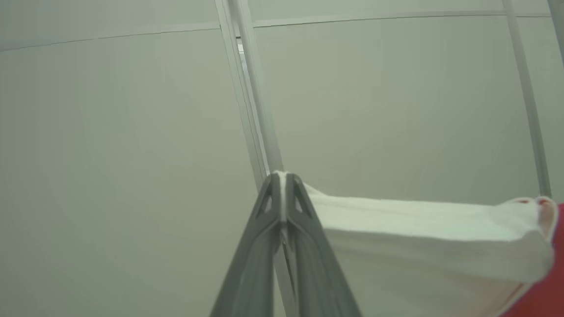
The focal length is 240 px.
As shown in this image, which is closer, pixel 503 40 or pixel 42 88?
pixel 42 88

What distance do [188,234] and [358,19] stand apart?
2.223 feet

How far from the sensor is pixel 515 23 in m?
0.69

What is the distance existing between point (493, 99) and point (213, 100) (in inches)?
31.39

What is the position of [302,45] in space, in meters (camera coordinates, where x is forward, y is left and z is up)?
(0.621, -0.053, 0.291)

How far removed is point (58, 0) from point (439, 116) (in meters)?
0.94

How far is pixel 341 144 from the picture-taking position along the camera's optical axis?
0.64 meters

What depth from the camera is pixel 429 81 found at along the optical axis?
25.90 inches

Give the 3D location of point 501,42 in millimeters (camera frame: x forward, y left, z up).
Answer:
(695, -668, 354)

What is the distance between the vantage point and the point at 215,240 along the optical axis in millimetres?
544

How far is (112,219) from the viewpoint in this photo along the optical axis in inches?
19.01

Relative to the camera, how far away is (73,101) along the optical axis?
1.567 feet

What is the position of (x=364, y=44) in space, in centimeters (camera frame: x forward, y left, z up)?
(63.0, -21.8, 30.1)

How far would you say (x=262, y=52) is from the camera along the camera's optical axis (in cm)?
60.3

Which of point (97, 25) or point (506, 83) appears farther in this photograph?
point (506, 83)

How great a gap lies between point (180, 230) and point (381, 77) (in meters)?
0.62

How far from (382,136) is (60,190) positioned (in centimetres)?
73.4

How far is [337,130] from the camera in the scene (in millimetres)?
638

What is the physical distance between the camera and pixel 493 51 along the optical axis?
0.69 m

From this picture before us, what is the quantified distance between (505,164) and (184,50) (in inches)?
37.10

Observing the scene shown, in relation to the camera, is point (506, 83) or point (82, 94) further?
point (506, 83)
